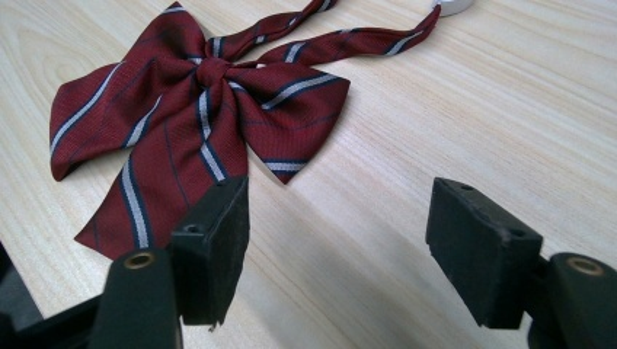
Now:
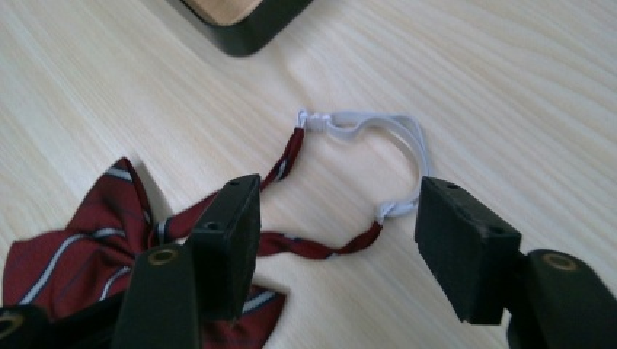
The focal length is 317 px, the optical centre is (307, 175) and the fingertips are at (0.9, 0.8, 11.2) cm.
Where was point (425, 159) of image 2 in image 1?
out of view
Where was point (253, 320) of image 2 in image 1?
[317, 94]
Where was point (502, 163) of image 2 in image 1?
out of view
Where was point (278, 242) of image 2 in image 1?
[335, 41]
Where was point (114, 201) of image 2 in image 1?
[169, 33]
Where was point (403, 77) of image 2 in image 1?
out of view
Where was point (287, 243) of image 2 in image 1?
[345, 39]
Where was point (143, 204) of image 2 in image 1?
[199, 30]
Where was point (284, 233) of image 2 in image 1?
[341, 29]
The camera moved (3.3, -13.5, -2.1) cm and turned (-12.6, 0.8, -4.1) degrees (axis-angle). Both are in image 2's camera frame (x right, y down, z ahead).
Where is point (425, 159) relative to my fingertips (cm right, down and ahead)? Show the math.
Match in image 1: out of view, so can't triangulate
Depth by eye ≈ 17.3 cm
Right of the camera = (x - centre x) × depth / focal length = (425 - 307) × 17.3 / 317 = 6.4 cm
Down from the camera = (y - centre y) × depth / focal length = (159 - 175) × 17.3 / 317 = -0.9 cm
Offset = (right, down, depth) - fingertips = (6.4, -0.9, 17.3) - (0.9, 0.8, 11.2) = (5.5, -1.7, 6.1) cm
Between the fingers? no
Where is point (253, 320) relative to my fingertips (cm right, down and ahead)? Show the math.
Match in image 1: (317, 94)
Lens distortion: small
Corrected for the turn = (317, 94) rotated by (12.6, -0.8, 4.1) degrees = (322, 15)
Parallax in y = 15 - 320 = -305 px
Pixels from centre = 15 - 175 = -160 px
Depth = (focal length × move down - pixels from centre × move ahead) / parallax = (317 × (-13.5) - (-160) × (-2.1)) / (-305) = (-4279.5 - 336) / (-305) = -4615.5 / (-305) = 15.1 cm
Right of the camera = (x - centre x) × depth / focal length = (253 - 307) × 15.1 / 317 = -2.6 cm
Down from the camera = (y - centre y) × depth / focal length = (320 - 175) × 15.1 / 317 = 6.9 cm
Offset = (right, down, depth) - fingertips = (-2.6, 6.9, 15.1) - (0.9, 0.8, 11.2) = (-3.5, 6.1, 3.9) cm
Between the fingers? no
